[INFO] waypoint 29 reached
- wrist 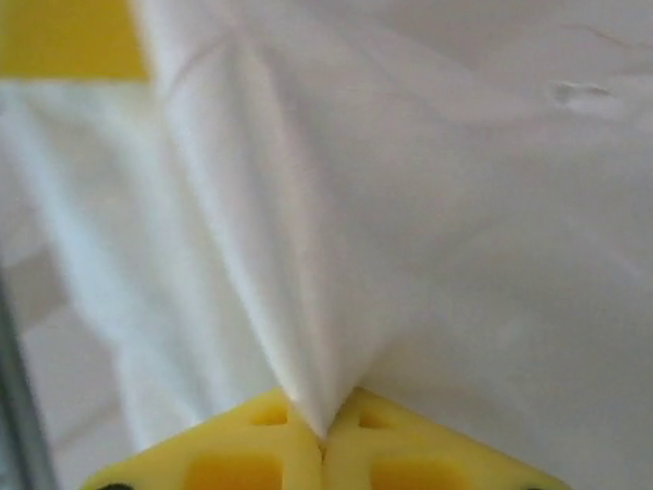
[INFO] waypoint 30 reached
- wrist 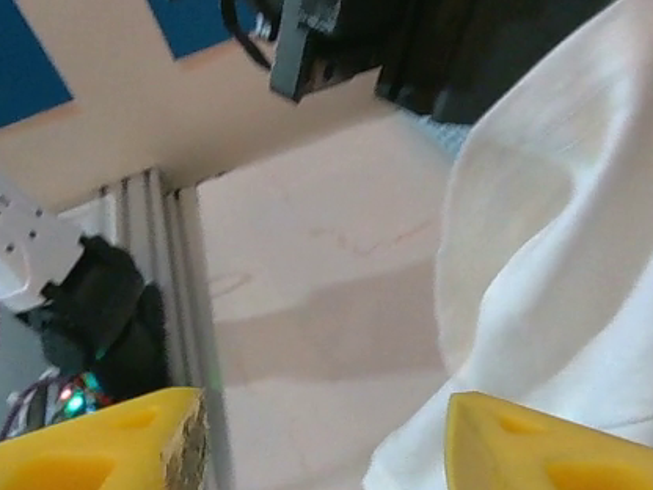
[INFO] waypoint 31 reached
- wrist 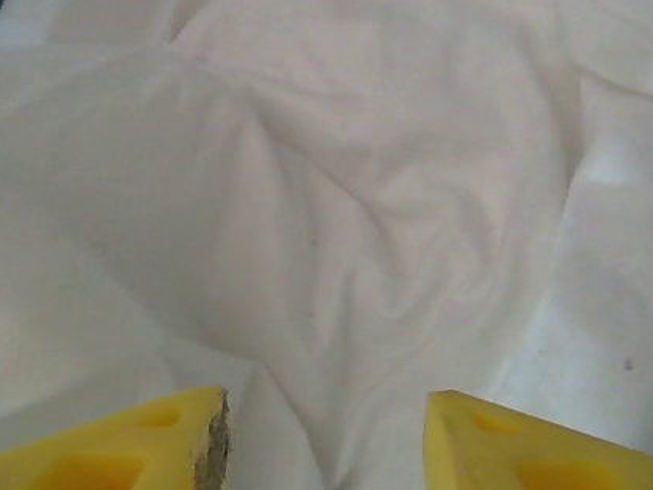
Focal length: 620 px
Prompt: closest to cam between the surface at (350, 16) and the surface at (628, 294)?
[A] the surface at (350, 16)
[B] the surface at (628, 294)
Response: [B]

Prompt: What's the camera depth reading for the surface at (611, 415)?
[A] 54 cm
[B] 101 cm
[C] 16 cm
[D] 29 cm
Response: [C]

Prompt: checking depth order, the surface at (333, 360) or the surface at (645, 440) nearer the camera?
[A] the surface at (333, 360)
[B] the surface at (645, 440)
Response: [B]

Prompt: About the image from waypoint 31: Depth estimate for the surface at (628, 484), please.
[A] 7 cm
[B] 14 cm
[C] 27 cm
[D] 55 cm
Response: [A]

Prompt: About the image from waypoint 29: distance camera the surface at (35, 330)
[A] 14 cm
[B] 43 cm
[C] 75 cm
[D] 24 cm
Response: [B]

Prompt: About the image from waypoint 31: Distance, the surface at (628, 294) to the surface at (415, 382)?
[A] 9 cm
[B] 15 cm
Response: [A]

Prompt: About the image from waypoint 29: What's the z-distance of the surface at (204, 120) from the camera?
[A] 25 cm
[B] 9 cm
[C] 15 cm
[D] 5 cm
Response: [B]

